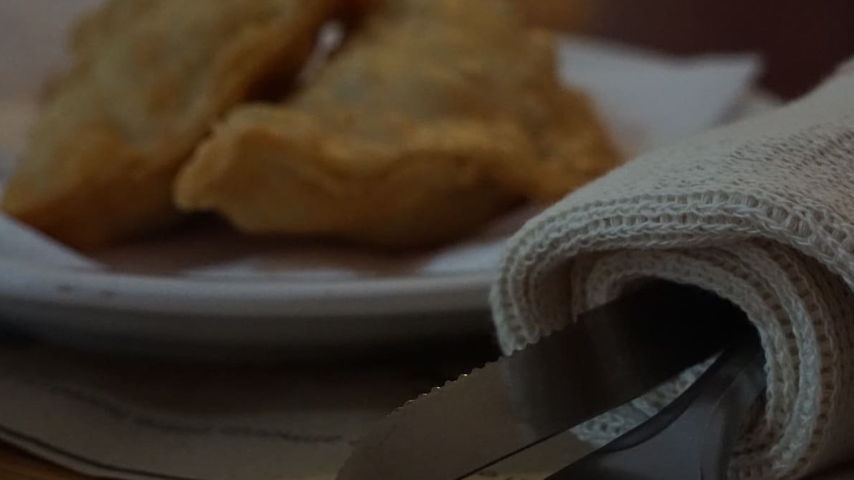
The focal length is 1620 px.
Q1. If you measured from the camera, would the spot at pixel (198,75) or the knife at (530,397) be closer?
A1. The knife at (530,397).

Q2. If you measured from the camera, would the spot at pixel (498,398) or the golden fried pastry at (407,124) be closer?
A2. The spot at pixel (498,398).

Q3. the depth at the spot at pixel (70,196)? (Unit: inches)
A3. 14.6 inches.

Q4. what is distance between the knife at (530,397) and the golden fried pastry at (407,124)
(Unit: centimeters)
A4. 12.4 centimeters.

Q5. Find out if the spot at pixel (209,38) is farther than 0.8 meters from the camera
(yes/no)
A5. No.

